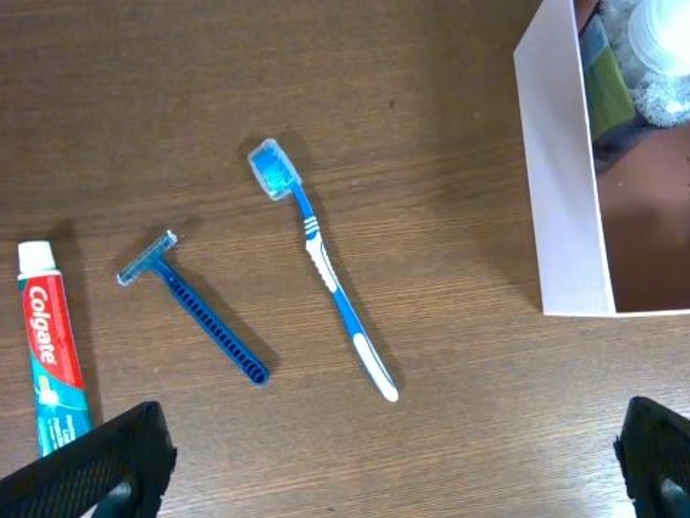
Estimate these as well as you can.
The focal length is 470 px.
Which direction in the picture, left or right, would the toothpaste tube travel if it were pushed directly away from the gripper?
left
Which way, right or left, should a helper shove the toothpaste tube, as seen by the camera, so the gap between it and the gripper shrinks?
right
